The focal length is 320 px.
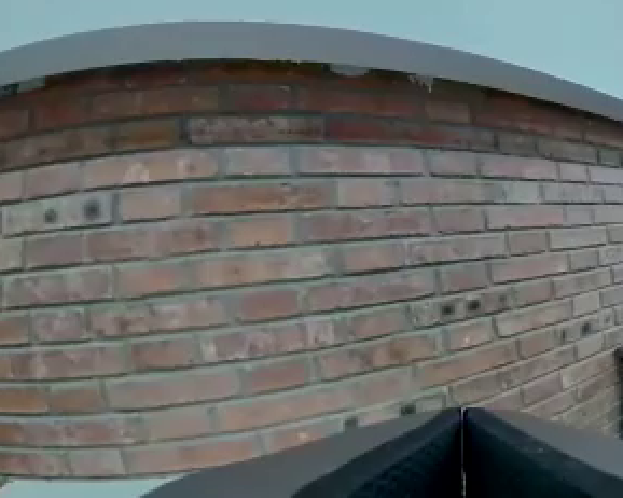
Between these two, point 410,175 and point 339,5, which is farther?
point 410,175

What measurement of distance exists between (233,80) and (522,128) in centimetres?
64.6

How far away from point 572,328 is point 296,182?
738mm

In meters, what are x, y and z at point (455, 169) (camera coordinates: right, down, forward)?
(0.290, -0.173, 0.627)

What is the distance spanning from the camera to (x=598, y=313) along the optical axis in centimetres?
62.6

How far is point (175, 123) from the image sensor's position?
0.608m

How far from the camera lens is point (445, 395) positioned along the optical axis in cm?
59.4

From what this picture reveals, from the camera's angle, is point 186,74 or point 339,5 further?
point 186,74

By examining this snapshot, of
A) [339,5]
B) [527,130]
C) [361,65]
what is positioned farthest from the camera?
[527,130]

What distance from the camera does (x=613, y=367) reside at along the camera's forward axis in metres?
0.619

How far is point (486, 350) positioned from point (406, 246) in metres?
0.289

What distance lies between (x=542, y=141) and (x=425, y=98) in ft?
1.093

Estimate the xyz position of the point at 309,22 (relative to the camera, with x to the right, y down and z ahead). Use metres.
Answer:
(-0.029, -0.346, 0.473)

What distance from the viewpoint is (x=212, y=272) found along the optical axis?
1.958ft

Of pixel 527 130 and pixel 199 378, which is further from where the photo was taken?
pixel 527 130

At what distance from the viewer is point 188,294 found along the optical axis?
595 mm

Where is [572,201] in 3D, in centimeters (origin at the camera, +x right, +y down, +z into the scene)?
(64.9, -13.3, 64.4)

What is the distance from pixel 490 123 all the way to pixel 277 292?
58.3cm

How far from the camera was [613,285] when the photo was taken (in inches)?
25.06

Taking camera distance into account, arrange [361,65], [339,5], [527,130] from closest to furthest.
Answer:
1. [339,5]
2. [361,65]
3. [527,130]

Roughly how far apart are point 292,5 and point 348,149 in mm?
265

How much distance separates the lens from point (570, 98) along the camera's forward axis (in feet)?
1.881

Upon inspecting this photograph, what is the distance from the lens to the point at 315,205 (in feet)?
1.994
